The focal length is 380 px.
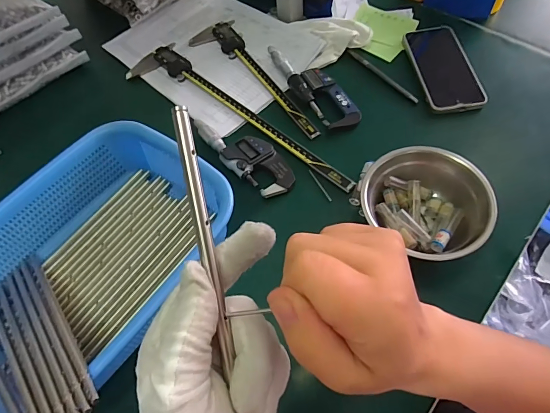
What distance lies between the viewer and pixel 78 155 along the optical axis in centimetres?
42.7

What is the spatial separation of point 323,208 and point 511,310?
46.3 centimetres

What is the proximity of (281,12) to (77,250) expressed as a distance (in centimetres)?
43.7

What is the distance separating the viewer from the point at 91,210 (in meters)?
0.464

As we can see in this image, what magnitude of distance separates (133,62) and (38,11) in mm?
126

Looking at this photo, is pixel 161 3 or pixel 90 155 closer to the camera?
pixel 90 155

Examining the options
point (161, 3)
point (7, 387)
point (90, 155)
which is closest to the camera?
point (7, 387)

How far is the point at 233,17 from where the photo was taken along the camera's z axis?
0.601m

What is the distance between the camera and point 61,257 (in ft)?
1.402

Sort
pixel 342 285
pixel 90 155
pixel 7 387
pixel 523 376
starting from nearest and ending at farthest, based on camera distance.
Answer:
1. pixel 342 285
2. pixel 523 376
3. pixel 7 387
4. pixel 90 155

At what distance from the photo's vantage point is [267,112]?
1.669 ft

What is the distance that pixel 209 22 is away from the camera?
0.601 metres

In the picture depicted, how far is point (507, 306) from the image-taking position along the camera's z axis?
2.181 feet

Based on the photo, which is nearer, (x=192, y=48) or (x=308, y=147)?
(x=308, y=147)

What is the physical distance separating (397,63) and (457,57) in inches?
3.11

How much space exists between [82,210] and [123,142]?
9.5 centimetres

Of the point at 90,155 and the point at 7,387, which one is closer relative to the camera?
the point at 7,387

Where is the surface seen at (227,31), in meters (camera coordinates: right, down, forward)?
(-0.071, -0.267, 0.569)

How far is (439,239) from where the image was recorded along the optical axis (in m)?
0.374

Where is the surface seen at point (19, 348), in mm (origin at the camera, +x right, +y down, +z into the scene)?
(-224, 124, 344)

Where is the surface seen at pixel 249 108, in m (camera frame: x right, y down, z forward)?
(-0.034, -0.133, 0.511)

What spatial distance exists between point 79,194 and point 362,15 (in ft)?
1.554

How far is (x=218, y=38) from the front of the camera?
573 mm
